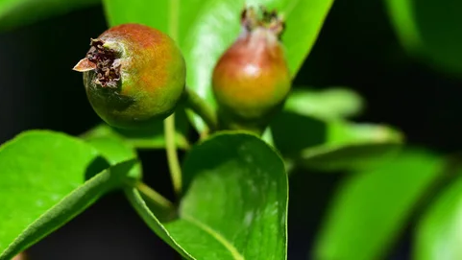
Give me the depth of the unripe pear fruit at (x=253, y=72).
About 24.2 centimetres from the camera.

Looking at this photo, what's the depth of the point at (x=166, y=10)?
It's about 28.1 centimetres away.

The point at (x=220, y=152) is how far from the camera?
About 25.0 centimetres from the camera.

Guess how far the point at (x=268, y=37) is from the lens.
24.7 centimetres.

What's the depth of the point at (x=219, y=27) in this frame?
I'd say 26.6 centimetres.

